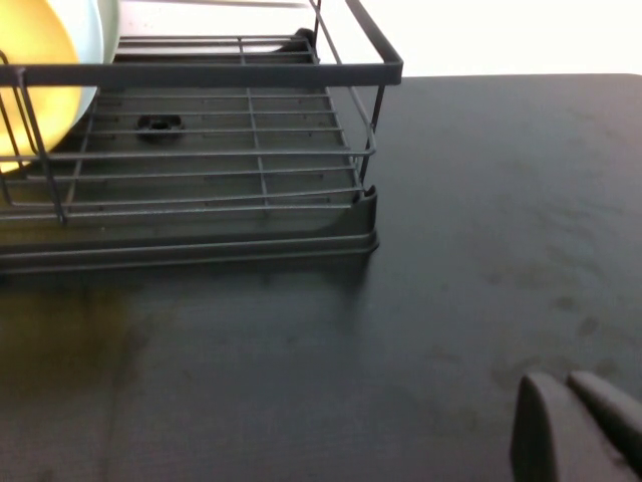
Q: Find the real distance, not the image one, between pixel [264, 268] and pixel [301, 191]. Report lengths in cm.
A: Best guess: 7.6 centimeters.
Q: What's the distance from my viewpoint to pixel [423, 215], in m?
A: Approximately 0.447 meters.
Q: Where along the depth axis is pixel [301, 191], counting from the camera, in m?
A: Maybe 0.437 meters.
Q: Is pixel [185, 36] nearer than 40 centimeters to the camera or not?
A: no
